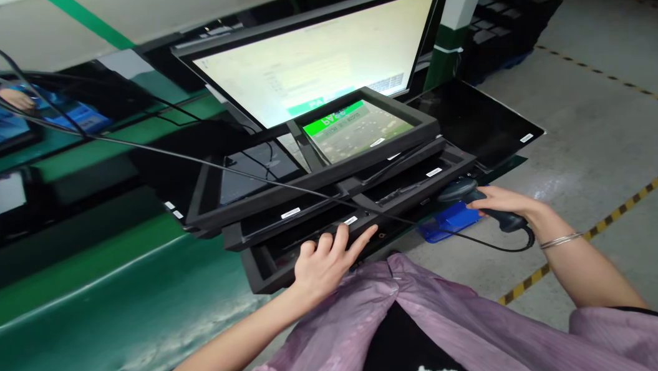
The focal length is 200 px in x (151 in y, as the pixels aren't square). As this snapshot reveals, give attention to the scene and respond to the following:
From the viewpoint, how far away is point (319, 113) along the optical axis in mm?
539

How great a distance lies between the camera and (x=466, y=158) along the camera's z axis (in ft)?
1.002

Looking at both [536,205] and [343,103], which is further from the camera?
[343,103]

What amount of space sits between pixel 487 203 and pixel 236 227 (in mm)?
421

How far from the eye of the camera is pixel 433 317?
0.188 m

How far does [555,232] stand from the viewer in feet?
0.687

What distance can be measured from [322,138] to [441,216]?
0.593 metres

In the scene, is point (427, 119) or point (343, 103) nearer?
point (427, 119)

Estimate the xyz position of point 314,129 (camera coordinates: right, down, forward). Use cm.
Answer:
(-2.8, -18.8, 55.4)

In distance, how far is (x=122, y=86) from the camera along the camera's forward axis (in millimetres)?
1012

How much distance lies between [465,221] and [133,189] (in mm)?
1156

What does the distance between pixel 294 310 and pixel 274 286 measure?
0.167 ft

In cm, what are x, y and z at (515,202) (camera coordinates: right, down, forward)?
(29.7, 3.4, 25.2)

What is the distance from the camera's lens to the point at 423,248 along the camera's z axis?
3.520 ft

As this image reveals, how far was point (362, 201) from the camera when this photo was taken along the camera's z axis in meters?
0.322

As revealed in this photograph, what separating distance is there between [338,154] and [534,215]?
1.141 feet

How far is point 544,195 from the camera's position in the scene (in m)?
1.073

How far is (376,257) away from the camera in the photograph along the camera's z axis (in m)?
1.114

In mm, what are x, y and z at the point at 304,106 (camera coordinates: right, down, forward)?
(-46, -238, 512)

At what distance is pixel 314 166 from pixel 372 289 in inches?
12.25
